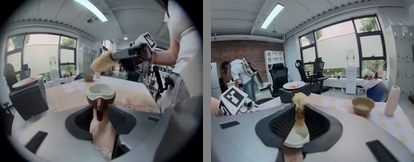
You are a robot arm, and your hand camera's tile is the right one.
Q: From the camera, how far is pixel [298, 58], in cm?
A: It's 297.9cm away.
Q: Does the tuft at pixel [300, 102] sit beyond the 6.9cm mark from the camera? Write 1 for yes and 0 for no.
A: 1
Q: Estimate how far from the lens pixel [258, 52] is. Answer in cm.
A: I'd estimate 217.1cm.
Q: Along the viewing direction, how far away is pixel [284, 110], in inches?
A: 3.2in, roughly.
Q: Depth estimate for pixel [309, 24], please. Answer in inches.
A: The depth is 82.7in.
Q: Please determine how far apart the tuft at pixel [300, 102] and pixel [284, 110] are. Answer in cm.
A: Around 3.2cm, point to point.
